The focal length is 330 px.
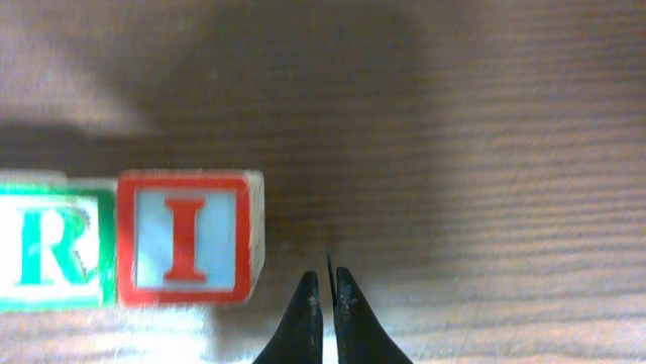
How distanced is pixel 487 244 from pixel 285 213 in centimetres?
6.9

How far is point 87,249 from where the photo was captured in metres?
0.07

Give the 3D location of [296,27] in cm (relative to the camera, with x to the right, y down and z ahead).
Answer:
(-0.8, -4.9, 10.5)

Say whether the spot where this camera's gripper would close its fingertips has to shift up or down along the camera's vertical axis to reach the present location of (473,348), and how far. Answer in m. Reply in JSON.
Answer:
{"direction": "down", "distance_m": 0.022}

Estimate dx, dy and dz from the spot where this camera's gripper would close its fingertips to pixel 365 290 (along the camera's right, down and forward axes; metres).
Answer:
(0.015, 0.001, 0.013)

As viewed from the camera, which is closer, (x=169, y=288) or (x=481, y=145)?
(x=169, y=288)

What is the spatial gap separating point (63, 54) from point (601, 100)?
0.583 feet

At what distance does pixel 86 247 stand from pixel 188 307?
4.2 centimetres

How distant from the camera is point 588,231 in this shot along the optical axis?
11.3cm

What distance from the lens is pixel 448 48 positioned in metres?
0.11

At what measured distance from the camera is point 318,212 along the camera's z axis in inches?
4.19

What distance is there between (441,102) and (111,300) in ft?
0.36

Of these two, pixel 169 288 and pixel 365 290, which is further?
pixel 365 290

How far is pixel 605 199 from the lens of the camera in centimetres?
11.3

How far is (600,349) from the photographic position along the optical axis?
0.11 metres

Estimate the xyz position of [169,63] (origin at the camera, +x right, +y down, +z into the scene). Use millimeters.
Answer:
(-48, -37, 103)

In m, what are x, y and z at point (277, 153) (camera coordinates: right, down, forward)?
(-0.014, -0.009, 0.105)

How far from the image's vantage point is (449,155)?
109 mm

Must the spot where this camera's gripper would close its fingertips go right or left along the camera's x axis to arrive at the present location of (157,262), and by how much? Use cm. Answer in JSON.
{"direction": "left", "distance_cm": 3.6}

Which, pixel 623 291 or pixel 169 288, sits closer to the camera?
pixel 169 288

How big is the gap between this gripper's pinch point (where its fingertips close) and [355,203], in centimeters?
3.2

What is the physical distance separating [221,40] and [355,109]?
0.05 metres

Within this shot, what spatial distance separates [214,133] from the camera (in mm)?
104

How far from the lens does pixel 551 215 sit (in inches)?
4.40
